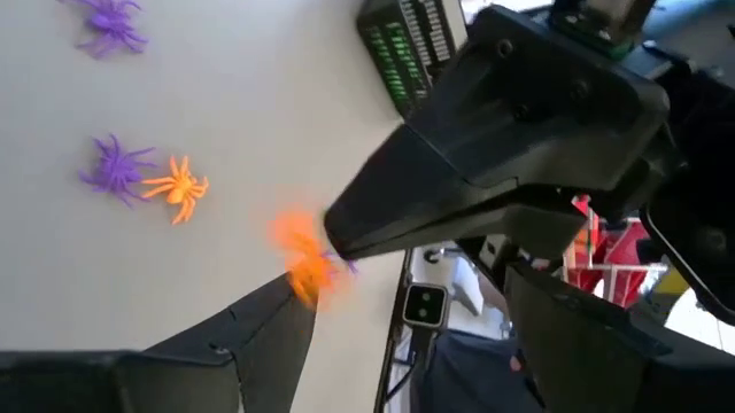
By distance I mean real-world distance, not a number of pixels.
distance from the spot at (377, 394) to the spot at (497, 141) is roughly 13.4 in
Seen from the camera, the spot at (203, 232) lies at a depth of 7.9 in.
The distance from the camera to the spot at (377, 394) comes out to 14.6 in.
